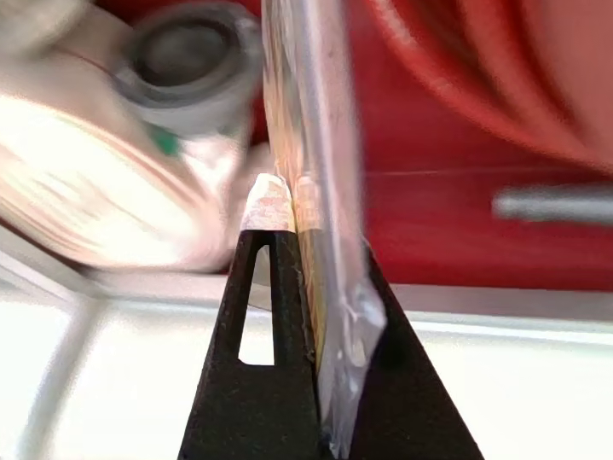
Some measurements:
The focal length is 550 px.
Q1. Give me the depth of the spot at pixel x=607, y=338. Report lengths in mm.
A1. 437

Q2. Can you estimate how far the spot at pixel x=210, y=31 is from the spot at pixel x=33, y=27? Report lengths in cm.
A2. 12.8

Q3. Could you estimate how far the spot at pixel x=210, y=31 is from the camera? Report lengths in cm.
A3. 36.9

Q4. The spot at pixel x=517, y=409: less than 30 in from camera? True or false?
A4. True.

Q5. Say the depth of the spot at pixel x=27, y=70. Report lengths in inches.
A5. 13.7

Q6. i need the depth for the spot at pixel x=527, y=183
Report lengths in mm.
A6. 519

